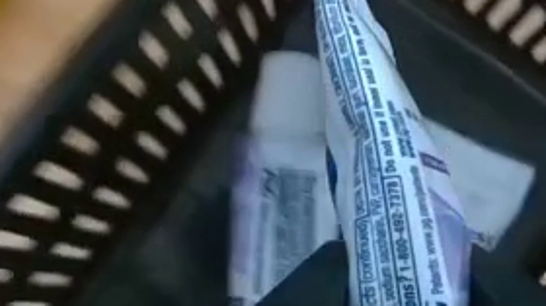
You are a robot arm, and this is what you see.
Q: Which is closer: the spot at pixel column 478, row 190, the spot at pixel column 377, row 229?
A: spot at pixel column 377, row 229
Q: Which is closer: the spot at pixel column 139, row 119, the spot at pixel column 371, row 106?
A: spot at pixel column 371, row 106
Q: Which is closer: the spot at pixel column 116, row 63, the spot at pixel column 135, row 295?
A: spot at pixel column 116, row 63
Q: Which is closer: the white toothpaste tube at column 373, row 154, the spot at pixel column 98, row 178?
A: white toothpaste tube at column 373, row 154
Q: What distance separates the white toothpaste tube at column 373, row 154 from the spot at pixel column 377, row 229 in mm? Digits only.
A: 13
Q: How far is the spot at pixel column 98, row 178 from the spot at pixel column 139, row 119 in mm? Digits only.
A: 14
